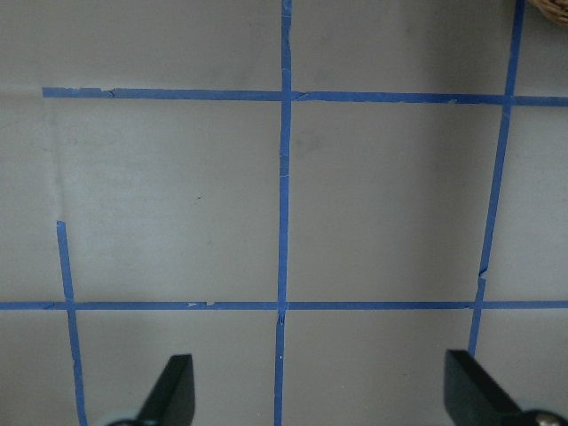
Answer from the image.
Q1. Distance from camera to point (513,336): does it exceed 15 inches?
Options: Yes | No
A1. Yes

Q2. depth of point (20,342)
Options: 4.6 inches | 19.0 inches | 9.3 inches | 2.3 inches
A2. 19.0 inches

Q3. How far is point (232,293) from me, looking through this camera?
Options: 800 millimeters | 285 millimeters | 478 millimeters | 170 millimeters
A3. 478 millimeters

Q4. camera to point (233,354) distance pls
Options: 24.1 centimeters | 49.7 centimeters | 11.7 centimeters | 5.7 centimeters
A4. 49.7 centimeters

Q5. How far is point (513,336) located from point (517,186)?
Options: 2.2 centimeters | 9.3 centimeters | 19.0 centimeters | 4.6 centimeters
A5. 19.0 centimeters

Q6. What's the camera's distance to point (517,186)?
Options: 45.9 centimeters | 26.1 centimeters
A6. 45.9 centimeters

